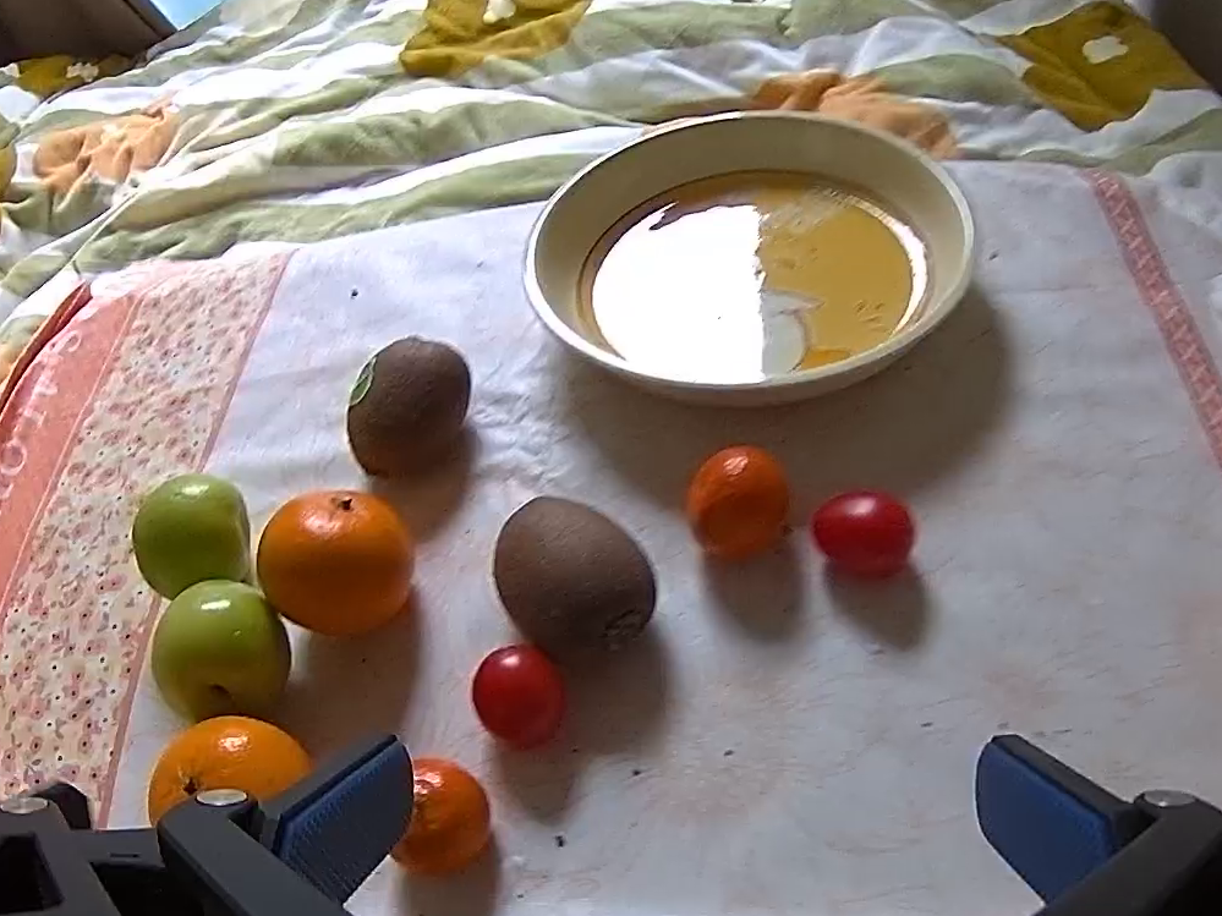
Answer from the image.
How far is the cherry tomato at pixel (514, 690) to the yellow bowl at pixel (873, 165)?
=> distance from the cherry tomato at pixel (514, 690) to the yellow bowl at pixel (873, 165) is roughly 11.9 inches
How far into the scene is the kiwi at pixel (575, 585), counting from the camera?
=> The z-distance from the camera to the kiwi at pixel (575, 585) is 11.3 inches.
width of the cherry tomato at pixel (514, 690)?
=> The width of the cherry tomato at pixel (514, 690) is 1.2 inches.
